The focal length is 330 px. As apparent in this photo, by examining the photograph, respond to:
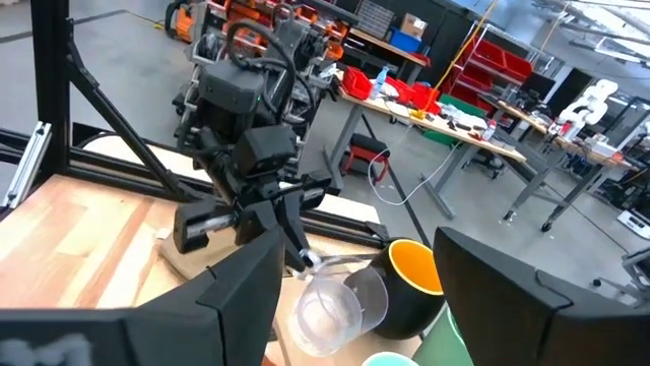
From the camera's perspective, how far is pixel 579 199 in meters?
4.943

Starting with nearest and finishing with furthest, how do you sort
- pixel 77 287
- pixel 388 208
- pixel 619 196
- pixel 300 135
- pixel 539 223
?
1. pixel 77 287
2. pixel 300 135
3. pixel 388 208
4. pixel 539 223
5. pixel 619 196

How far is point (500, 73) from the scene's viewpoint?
4.492 m

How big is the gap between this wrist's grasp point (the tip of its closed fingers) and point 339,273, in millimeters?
211

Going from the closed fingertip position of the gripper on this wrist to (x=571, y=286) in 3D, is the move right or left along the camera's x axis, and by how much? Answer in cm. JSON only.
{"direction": "right", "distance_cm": 3.9}

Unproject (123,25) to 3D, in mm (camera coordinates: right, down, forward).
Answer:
(-2360, -1831, 3772)

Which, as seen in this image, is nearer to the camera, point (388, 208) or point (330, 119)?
point (388, 208)

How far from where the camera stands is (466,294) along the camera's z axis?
0.085m

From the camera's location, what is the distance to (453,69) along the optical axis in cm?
450.8

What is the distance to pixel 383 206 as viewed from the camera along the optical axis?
273.2cm

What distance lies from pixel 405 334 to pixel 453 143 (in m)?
4.503

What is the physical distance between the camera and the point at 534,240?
10.798ft

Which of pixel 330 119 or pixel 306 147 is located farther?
pixel 330 119

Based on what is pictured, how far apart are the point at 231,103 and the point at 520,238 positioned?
11.705 feet

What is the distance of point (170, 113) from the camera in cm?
260.1

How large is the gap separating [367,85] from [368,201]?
94.0cm

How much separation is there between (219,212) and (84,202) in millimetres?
443

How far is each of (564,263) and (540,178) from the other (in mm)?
852

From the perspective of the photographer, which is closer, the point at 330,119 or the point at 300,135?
the point at 300,135

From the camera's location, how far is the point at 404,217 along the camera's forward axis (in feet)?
8.974

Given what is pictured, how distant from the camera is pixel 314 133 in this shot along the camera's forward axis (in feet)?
10.766

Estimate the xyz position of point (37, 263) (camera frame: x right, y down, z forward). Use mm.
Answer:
(-426, 118, 478)

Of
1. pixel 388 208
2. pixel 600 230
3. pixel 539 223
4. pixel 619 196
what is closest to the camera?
pixel 388 208

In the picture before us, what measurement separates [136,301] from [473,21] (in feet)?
16.760

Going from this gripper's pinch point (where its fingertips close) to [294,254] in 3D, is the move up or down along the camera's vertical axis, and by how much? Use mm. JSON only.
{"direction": "down", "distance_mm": 50}

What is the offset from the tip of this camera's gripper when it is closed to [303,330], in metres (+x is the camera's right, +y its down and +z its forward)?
(-0.032, 0.117, 0.191)

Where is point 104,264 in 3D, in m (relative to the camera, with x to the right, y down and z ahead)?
(-0.353, 0.129, 0.515)
